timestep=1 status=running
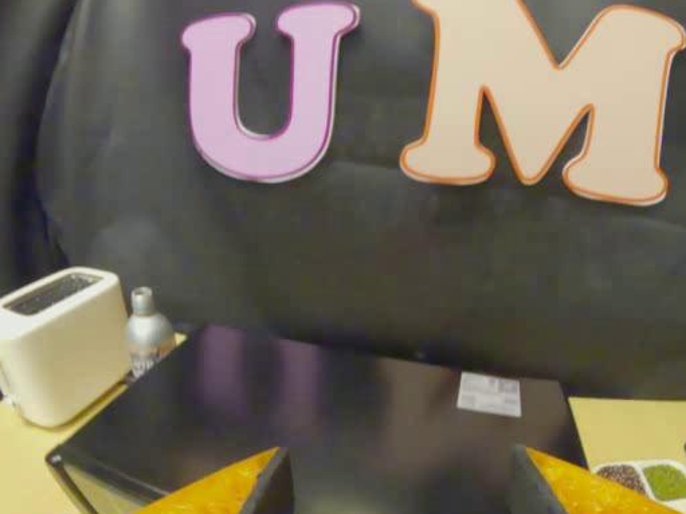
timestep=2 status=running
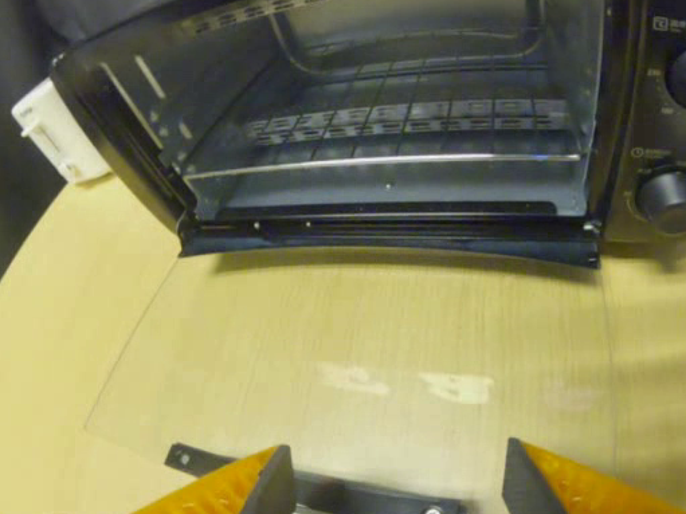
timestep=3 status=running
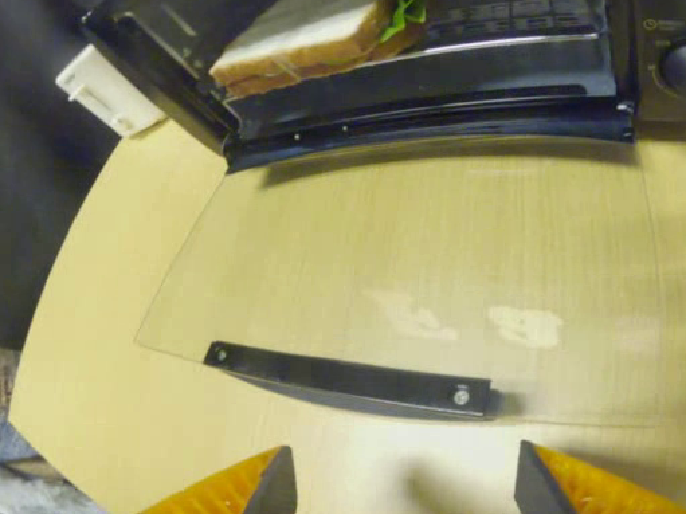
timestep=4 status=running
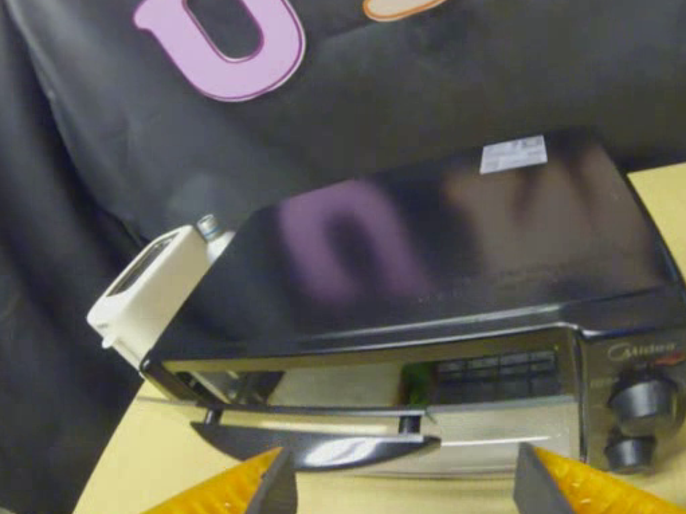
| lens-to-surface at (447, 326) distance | 18.6 centimeters |
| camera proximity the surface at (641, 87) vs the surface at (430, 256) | The surface at (430, 256) |
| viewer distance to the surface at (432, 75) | 56.5 centimeters |
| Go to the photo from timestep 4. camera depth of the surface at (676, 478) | 20.1 centimeters |
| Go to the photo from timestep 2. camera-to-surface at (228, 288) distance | 29.5 centimeters |
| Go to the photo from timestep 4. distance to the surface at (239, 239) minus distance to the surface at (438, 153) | -26.4 centimeters |
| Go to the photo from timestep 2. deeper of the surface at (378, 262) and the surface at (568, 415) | The surface at (378, 262) |
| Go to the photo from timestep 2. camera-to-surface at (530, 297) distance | 22.0 centimeters |
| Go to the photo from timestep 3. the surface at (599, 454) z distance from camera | 14.5 centimeters |
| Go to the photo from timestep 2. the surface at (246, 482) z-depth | 11.4 centimeters |
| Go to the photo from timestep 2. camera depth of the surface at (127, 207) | 43.1 centimeters |
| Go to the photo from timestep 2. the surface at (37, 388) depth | 30.5 centimeters |
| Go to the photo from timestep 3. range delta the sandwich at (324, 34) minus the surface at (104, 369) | -14.4 centimeters |
